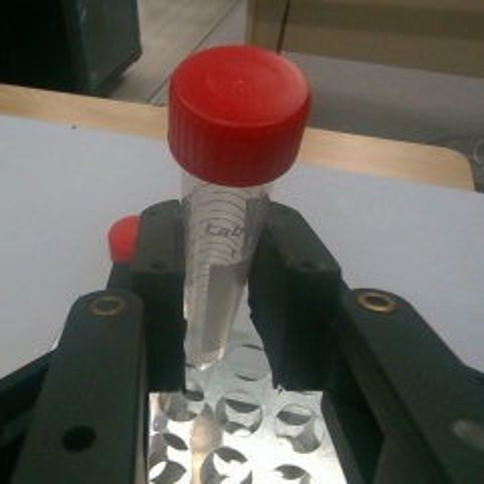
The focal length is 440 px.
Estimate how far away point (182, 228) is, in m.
0.085
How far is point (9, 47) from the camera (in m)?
1.421
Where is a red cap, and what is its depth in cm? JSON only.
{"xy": [240, 89], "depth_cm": 5.6}
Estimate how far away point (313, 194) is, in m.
0.380
